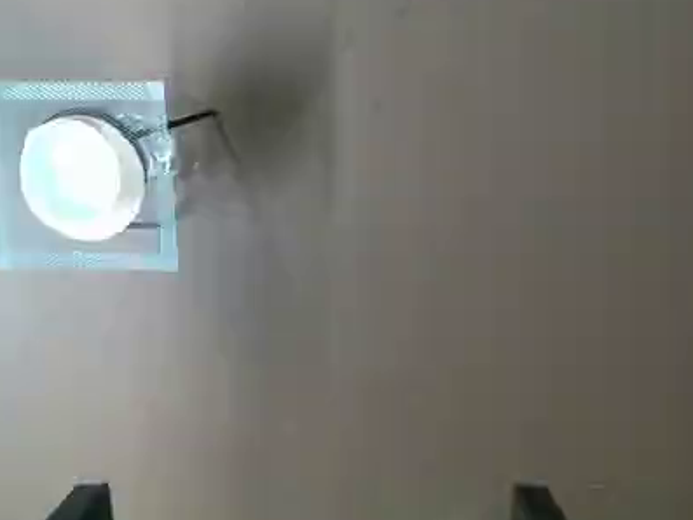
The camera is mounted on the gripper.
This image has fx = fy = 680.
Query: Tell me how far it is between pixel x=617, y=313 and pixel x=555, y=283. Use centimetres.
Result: 6.1 cm
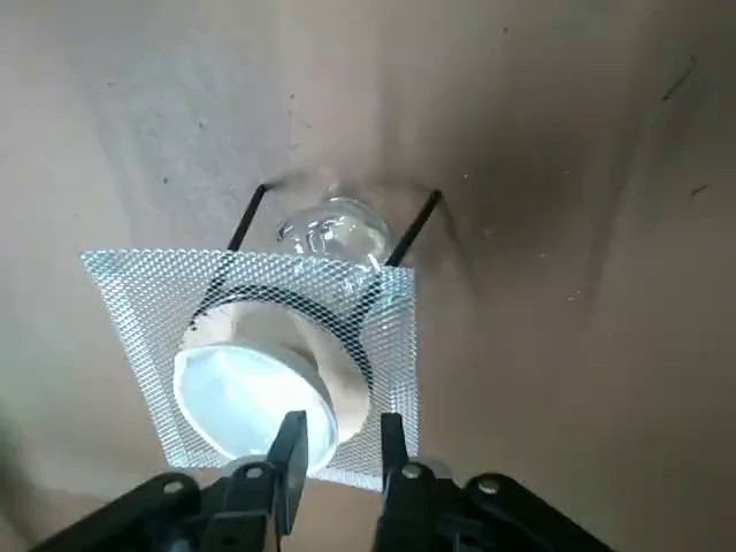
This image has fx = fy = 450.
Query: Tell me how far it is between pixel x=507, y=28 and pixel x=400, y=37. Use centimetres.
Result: 5.1 cm
